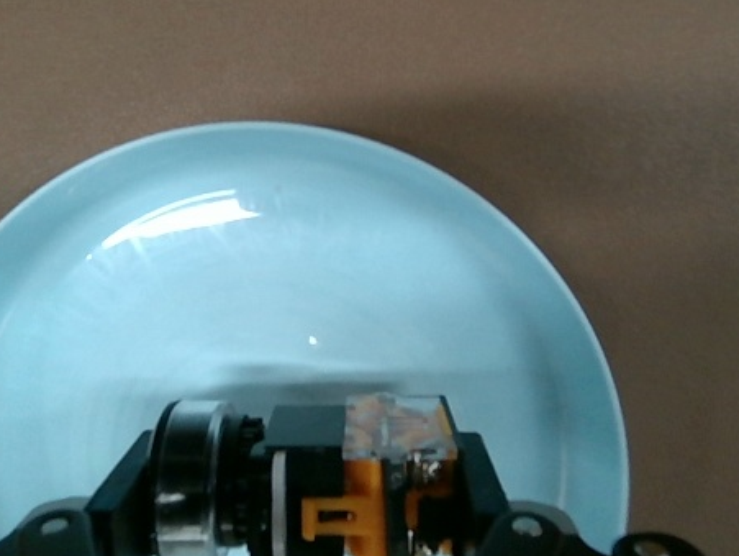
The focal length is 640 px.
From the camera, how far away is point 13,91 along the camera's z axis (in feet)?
0.53

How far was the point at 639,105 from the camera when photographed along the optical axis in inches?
6.49

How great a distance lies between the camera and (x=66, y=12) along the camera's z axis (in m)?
0.16

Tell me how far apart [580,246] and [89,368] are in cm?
13.4

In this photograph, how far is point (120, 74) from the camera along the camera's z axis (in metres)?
0.16

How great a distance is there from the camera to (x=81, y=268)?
160mm

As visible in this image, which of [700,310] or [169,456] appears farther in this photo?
[700,310]

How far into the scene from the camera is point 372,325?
164 millimetres

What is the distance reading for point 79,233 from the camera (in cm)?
15.6

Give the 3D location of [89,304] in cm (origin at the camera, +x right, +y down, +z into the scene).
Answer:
(-7.3, 0.7, 16.3)

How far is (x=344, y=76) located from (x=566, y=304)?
0.08 m

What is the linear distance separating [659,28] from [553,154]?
0.04 metres

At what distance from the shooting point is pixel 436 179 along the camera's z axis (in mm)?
149

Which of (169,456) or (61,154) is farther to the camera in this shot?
(61,154)

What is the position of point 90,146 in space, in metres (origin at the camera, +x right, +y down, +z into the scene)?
(-0.074, -0.035, 0.164)

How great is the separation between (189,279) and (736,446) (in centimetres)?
15.6

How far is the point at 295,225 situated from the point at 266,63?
0.04 m

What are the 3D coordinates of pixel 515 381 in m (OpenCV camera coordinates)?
(0.038, 0.026, 0.167)

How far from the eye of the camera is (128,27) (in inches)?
6.28

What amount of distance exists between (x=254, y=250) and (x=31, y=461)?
0.08 m

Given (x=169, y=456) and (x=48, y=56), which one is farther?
(x=48, y=56)
